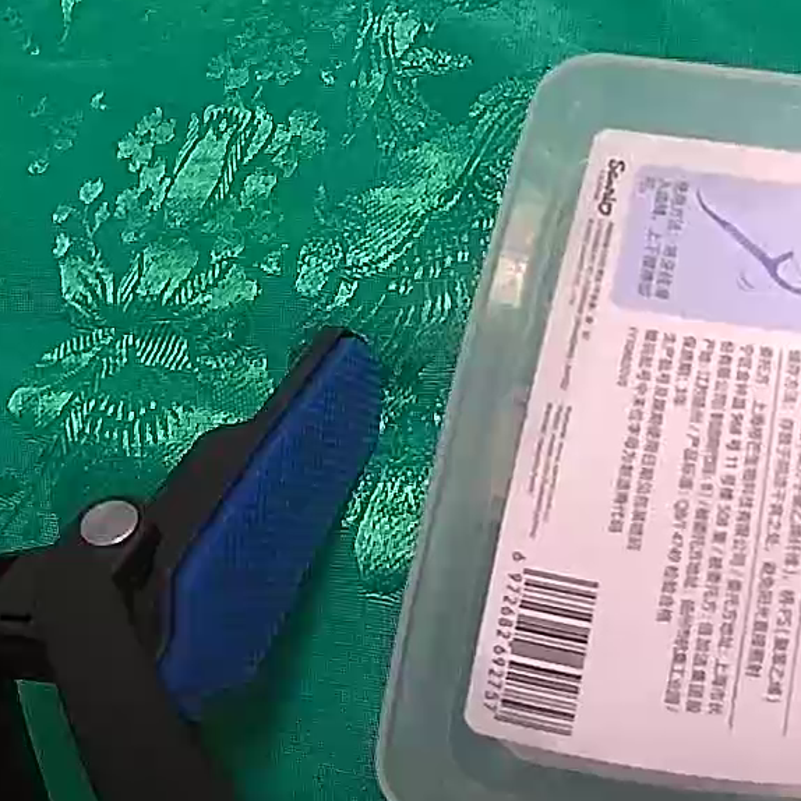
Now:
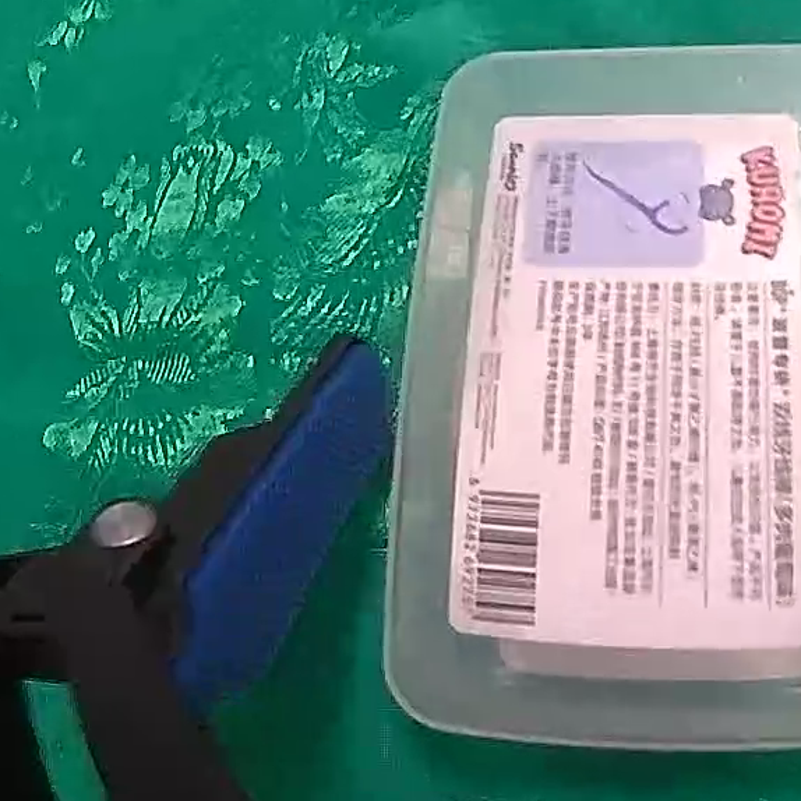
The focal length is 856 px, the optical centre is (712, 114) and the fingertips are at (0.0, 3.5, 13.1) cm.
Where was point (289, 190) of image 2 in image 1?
[329, 173]
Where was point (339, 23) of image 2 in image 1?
[412, 0]
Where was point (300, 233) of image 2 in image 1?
[336, 223]
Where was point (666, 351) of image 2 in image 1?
[773, 430]
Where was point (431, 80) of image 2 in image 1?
[508, 78]
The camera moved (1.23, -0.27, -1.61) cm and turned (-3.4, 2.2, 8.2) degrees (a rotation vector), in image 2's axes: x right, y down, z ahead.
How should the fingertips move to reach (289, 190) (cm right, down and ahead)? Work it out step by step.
Match in image 1: (329, 173)
Lens distortion: too large to triangulate
Depth by eye ≈ 14.4 cm
Right of the camera ≈ -7.8 cm
Down from the camera ≈ 1.4 cm
From the fingertips = (right, down, depth) - fingertips = (-7.8, 1.4, 14.4) - (0.0, 3.5, 13.1) = (-7.8, -2.1, 1.3) cm
Between the fingers? no
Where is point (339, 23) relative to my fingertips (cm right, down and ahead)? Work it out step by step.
Match in image 1: (412, 0)
Lens distortion: too large to triangulate
Depth by eye ≈ 16.6 cm
Right of the camera ≈ -7.8 cm
Down from the camera ≈ -1.9 cm
From the fingertips = (right, down, depth) - fingertips = (-7.8, -1.9, 16.6) - (0.0, 3.5, 13.1) = (-7.8, -5.4, 3.5) cm
Between the fingers? no
